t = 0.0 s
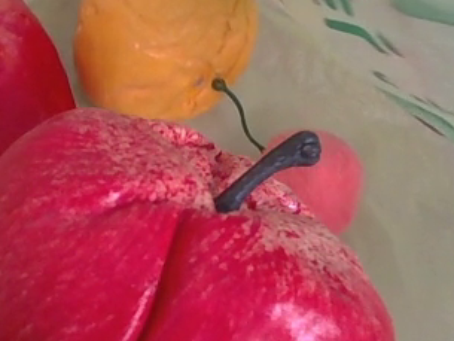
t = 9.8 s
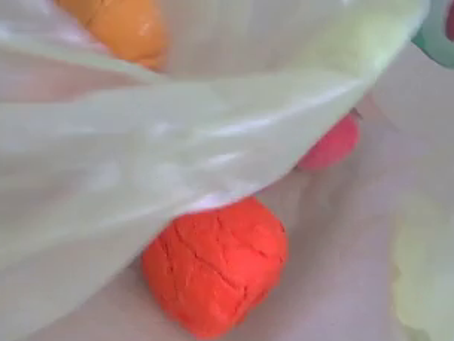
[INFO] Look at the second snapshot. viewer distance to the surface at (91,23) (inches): 9.9
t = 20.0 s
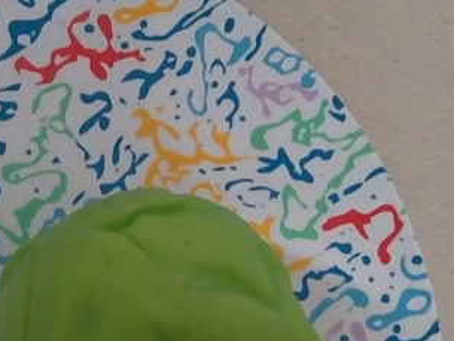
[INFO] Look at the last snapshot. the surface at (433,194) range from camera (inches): 8.5
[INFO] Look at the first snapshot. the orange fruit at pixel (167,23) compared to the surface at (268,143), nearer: orange fruit at pixel (167,23)
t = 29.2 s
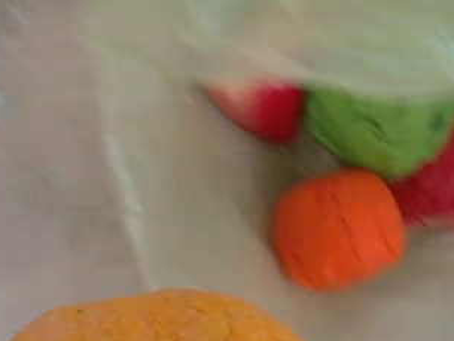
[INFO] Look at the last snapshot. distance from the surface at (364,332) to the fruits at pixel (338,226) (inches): 3.5
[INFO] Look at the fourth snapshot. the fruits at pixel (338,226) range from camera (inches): 10.5
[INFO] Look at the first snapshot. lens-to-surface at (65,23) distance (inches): 9.3
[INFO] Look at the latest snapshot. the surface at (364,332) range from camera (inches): 12.7
